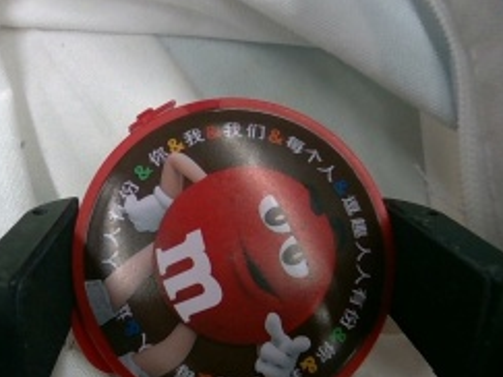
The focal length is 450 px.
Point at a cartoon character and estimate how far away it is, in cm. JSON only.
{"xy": [239, 257], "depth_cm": 8.5}
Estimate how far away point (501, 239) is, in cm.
9.1
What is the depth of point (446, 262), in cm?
6.9
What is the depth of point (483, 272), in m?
0.063
